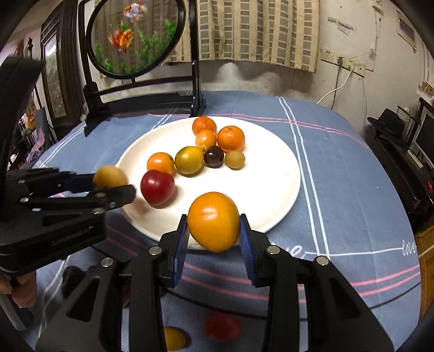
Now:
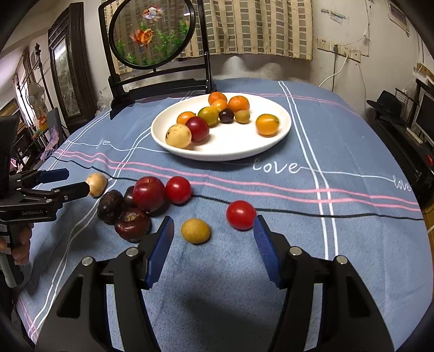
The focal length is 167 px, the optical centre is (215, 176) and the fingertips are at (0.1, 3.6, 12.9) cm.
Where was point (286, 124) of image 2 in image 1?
[294, 187]
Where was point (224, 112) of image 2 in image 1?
[211, 153]
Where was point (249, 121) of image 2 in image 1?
[244, 165]
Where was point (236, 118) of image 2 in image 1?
[226, 160]
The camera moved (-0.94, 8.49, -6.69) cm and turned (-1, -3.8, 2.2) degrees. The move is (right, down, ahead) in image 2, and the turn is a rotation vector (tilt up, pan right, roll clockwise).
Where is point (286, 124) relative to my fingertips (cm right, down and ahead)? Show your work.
In image 1: (294, 187)
Lens distortion: too large to triangulate
Depth by eye ≈ 25.0 cm
Right of the camera ≈ 11.9 cm
Down from the camera ≈ -8.6 cm
From the fingertips = (right, down, depth) − fingertips = (11.9, -8.6, 25.0) − (0.1, 3.6, 12.9) = (11.8, -12.2, 12.1) cm
Would the fingertips close on that exact spot? no
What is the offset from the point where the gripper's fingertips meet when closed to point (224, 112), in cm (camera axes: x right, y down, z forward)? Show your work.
In image 1: (211, 153)
Lens distortion: too large to triangulate
Depth by eye ≈ 30.2 cm
Right of the camera ≈ 1.8 cm
Down from the camera ≈ -12.2 cm
From the fingertips = (right, down, depth) − fingertips = (1.8, -12.2, 30.2) − (0.1, 3.6, 12.9) = (1.7, -15.8, 17.3) cm
Would the fingertips close on that exact spot? no
